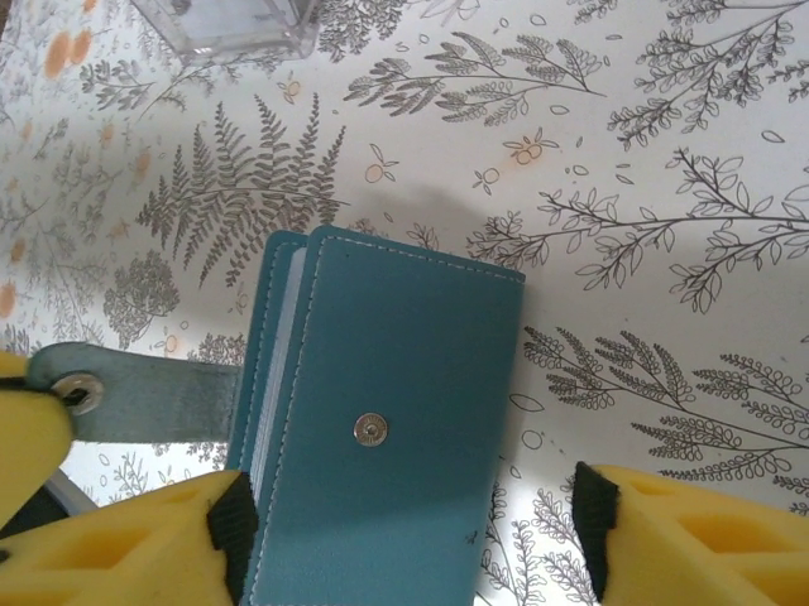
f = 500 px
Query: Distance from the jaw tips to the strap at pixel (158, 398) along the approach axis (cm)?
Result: 2.5
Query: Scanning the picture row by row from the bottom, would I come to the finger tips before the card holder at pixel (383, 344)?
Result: yes
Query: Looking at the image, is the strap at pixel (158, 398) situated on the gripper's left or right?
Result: left
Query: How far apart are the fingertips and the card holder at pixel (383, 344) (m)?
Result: 0.049
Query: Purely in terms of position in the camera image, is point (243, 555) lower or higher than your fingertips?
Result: lower
